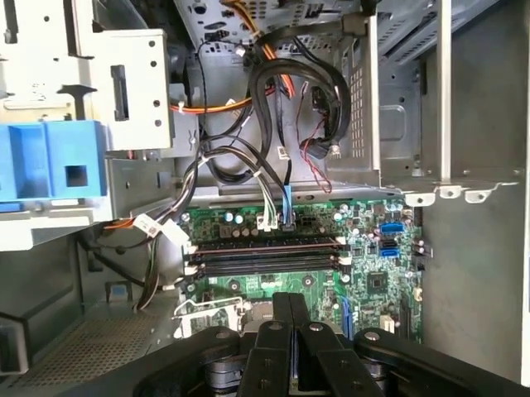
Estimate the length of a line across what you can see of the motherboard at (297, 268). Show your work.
Real size ≈ 21.9 cm
Edges: (202, 266), (422, 271)
Size in the image = √((422 - 202)² + (271 - 266)²) = 220 px
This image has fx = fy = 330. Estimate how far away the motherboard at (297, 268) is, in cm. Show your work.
Depth = focal length · real size / size in the image = 330 · 21.9 / 220 = 32.8 cm
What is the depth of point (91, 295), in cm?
33.5
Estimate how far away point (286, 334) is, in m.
0.11
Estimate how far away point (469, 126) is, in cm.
25.6
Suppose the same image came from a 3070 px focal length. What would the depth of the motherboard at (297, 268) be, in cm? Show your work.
Depth = focal length · real size / size in the image = 3070 · 21.9 / 220 = 305.6 cm
